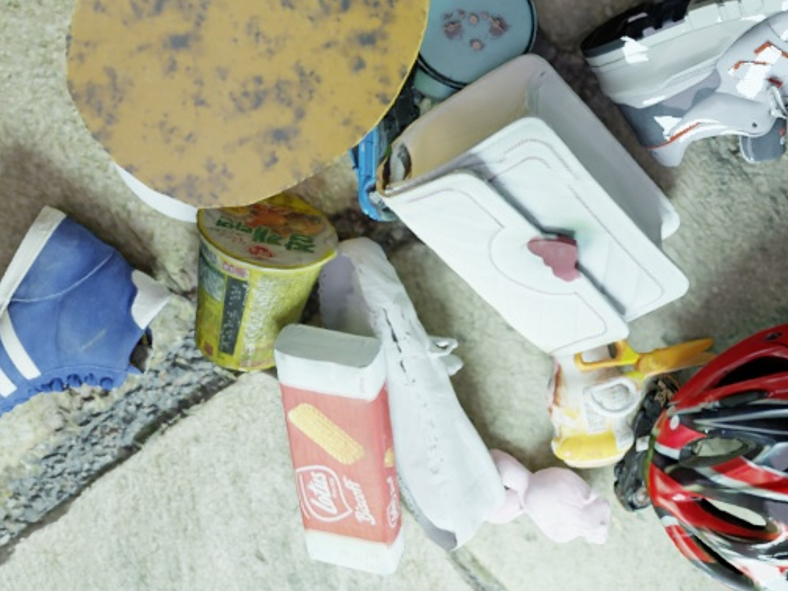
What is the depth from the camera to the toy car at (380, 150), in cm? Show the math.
Edge pixels: (414, 67), (377, 221)
Real size across the line of sight: about 11.3 cm
Size in pixels = sqrt((414 - 377)^2 + (221 - 67)^2) = 158 px
Focal length: about 1440 px
Depth = focal length * real size / size in pixels = 1440 * 11.3 / 158 = 103.0 cm
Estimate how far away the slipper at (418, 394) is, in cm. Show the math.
Edge pixels: (347, 240), (481, 528)
Real size across the line of sight: about 23.7 cm
Size in pixels = sqrt((481 - 347)^2 + (528 - 240)^2) = 318 px
Depth = focal length * real size / size in pixels = 1440 * 23.7 / 318 = 107.3 cm
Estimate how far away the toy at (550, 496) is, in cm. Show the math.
Edge pixels: (490, 450), (606, 540)
Real size across the line of sight: about 11.5 cm
Size in pixels = sqrt((606 - 490)^2 + (540 - 450)^2) = 147 px
Depth = focal length * real size / size in pixels = 1440 * 11.5 / 147 = 112.7 cm
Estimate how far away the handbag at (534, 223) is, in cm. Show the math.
Edge pixels: (424, 113), (624, 337)
Real size across the line of sight: about 20.8 cm
Size in pixels = sqrt((624 - 424)^2 + (337 - 113)^2) = 300 px
Depth = focal length * real size / size in pixels = 1440 * 20.8 / 300 = 99.8 cm
